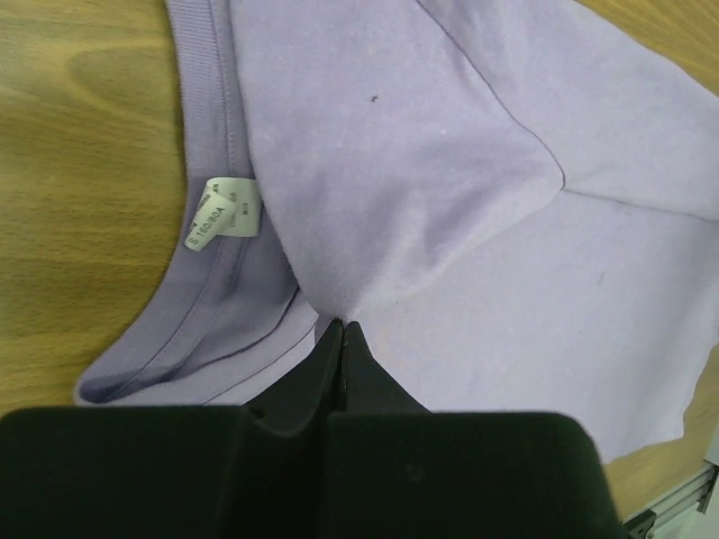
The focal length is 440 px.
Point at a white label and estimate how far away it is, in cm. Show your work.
Pixel: (224, 213)
Endpoints: (196, 214), (260, 214)
Apparent span = 260 - 196 = 64 px
Actual span ≈ 2.6 cm
Depth = focal length · actual span / apparent span = 440 · 2.6 / 64 = 17.9 cm
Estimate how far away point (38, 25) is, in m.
0.13
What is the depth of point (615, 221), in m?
0.35
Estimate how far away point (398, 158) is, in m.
0.21
